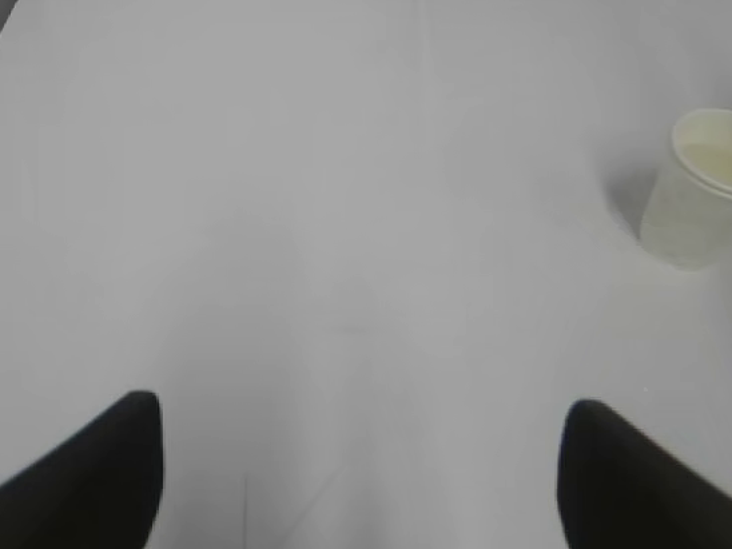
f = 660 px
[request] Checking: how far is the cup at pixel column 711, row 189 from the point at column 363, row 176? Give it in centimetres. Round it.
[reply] Best guess: 23 cm.
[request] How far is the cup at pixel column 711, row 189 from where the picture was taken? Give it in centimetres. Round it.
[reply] The cup at pixel column 711, row 189 sits about 38 cm away.
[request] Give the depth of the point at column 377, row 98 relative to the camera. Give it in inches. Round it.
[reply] Approximately 22 in.
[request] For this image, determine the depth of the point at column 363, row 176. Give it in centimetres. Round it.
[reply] 49 cm or so.
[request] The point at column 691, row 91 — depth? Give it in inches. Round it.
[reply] It's 22 in away.
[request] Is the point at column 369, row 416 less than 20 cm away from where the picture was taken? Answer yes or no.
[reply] No
